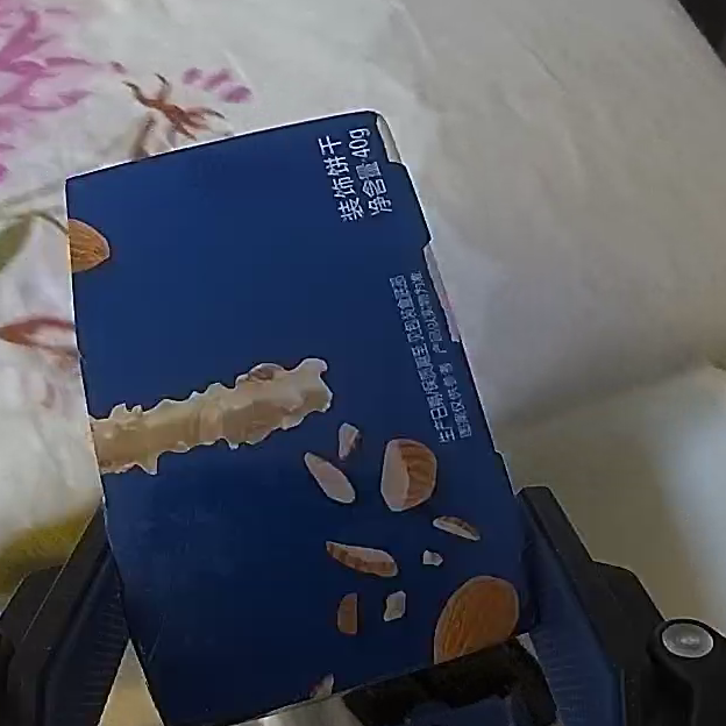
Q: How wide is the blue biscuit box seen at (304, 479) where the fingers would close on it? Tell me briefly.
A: About 5.7 cm.
